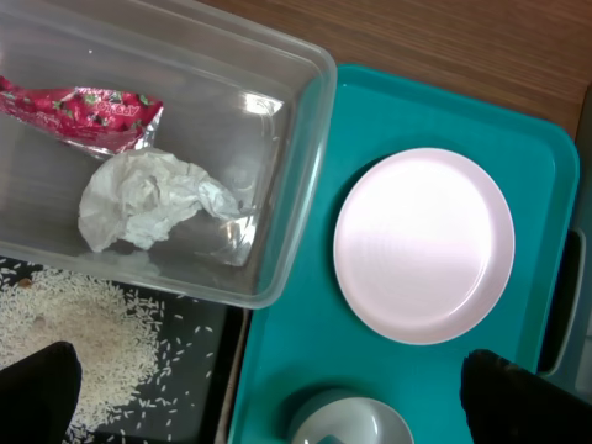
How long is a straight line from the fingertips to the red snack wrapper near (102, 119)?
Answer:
Approximately 29.5cm.
